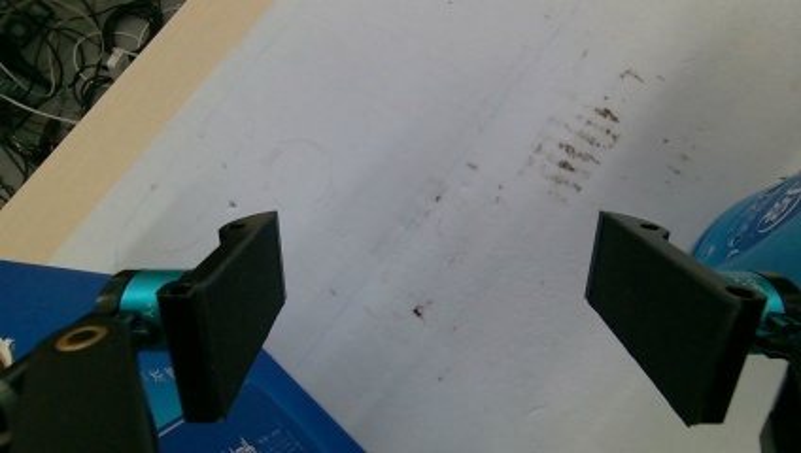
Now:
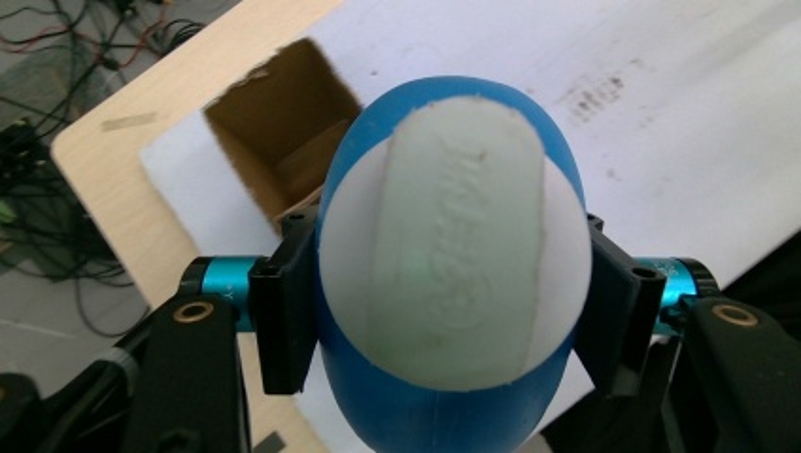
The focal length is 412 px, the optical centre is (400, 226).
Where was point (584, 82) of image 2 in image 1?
[556, 128]
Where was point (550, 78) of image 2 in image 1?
[500, 137]
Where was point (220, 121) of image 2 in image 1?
out of view
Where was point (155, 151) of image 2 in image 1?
out of view
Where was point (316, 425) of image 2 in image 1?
out of view
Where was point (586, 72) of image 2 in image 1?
[554, 113]
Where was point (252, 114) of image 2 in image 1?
out of view
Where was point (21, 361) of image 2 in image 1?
out of view
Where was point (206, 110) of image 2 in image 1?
out of view
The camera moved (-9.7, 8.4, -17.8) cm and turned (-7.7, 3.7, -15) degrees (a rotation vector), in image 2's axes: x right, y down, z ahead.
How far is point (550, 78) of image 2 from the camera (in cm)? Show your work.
Same point in image 1: (500, 137)
Lens distortion: small
Corrected for the turn = (500, 137) rotated by (7.7, -3.7, 15) degrees = (503, 106)
Disparity in x = 503 - 550 = -47 px
Pixels from centre = 503 - 400 = 103 px
Depth = (focal length · move right - pixels from centre · move ahead) / disparity = (412 · (-9.7) - 103 · (-17.8)) / (-47) = (-3996.4 - (-1833.4)) / (-47) = -2163 / (-47) = 46.0 cm
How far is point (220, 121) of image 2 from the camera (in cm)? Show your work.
Same point in image 1: out of view, so can't triangulate
Estimated depth ≈ 32.1 cm
